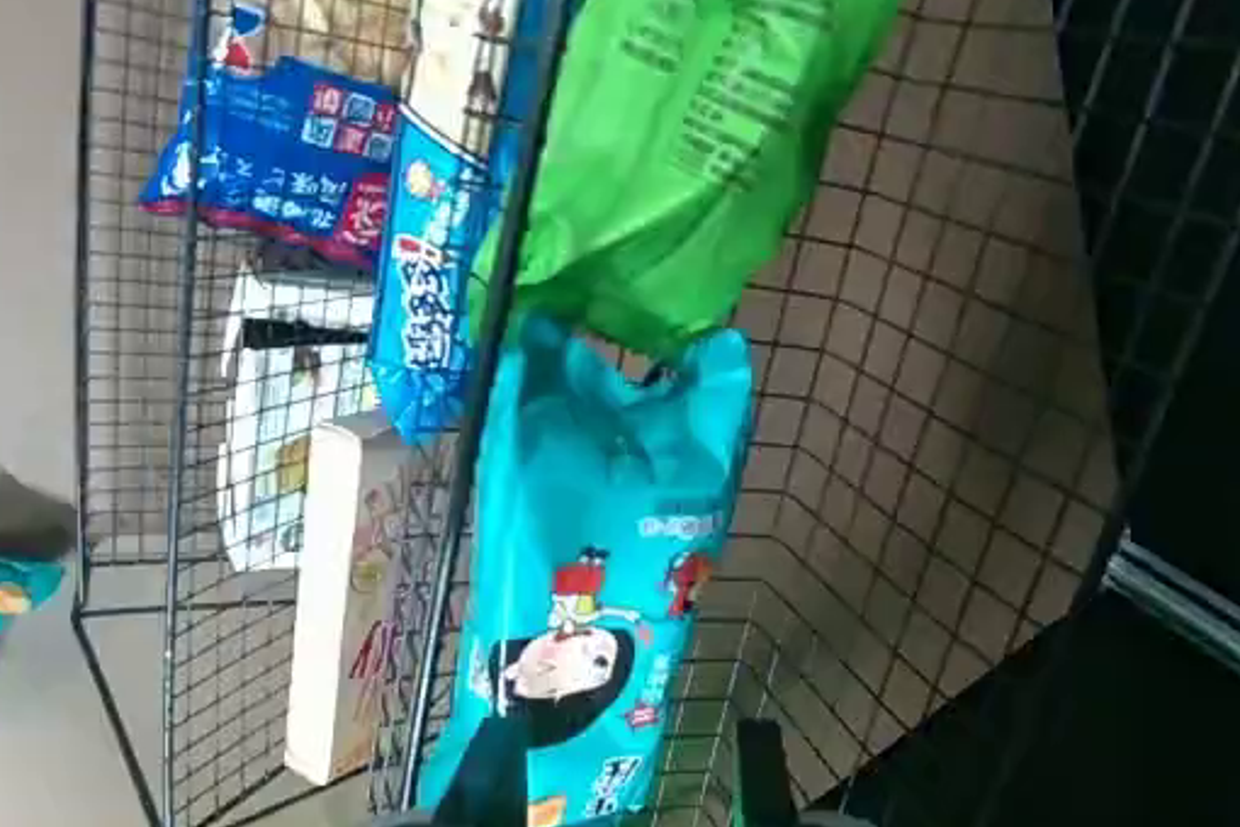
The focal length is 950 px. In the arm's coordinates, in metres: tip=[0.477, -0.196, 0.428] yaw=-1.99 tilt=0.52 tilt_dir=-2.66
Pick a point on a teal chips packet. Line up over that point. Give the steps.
Teal chips packet: at (577, 570)
Going straight down, the gripper lands at: (569, 641)
Offset right in the picture ≈ 0.002 m
Offset up in the picture ≈ 0.016 m
Picture right, in the arm's axes = (cos(yaw), sin(yaw)) = (cos(-1.99), sin(-1.99)) = (-0.407, -0.913)
Picture up, in the arm's axes = (-sin(yaw), cos(yaw)) = (0.913, -0.407)
Move = offset right · picture right + offset up · picture up = 0.002 · (-0.407, -0.913) + 0.016 · (0.913, -0.407) = (0.014, -0.008) m
New position = tip + move = (0.477, -0.196) + (0.014, -0.008) = (0.491, -0.204) m
Distance to move = √(0.014² + (-0.008)²) = 0.016 m
Already lined up (within 0.02 m)? 0.016 < 0.02, so yes
